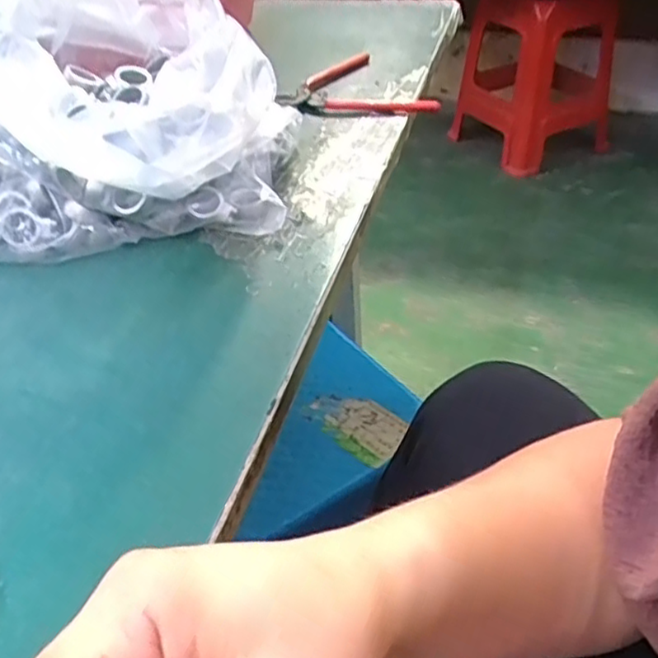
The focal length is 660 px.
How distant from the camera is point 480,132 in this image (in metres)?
1.827

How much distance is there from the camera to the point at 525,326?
1418 millimetres

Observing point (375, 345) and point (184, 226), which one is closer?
point (184, 226)

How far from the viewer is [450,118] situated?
1.893 metres

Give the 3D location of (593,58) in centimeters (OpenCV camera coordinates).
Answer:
(68.2, -69.9, 170.2)

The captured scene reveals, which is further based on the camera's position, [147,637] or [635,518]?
[635,518]

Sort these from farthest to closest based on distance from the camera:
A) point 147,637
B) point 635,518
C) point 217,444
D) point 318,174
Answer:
point 318,174, point 217,444, point 635,518, point 147,637

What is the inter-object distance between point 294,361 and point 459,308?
1.157 meters

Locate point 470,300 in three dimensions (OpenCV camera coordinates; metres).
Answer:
(0.318, -0.064, 1.484)

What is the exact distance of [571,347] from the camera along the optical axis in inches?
53.87

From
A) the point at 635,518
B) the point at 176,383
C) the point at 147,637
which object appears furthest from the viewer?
the point at 176,383

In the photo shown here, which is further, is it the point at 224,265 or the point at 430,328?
the point at 430,328

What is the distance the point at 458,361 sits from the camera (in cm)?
137.7

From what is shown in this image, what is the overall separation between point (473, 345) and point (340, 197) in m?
0.984

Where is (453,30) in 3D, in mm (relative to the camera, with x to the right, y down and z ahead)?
(134, -323, 712)

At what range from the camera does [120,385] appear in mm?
331

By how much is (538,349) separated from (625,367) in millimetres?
171

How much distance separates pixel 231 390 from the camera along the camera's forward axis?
0.324m

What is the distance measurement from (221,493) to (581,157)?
2.000 meters

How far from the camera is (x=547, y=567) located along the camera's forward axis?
0.800ft

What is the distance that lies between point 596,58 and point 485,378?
1.562 m

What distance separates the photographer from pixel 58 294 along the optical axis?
0.398m

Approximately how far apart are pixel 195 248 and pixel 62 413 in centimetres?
14.6
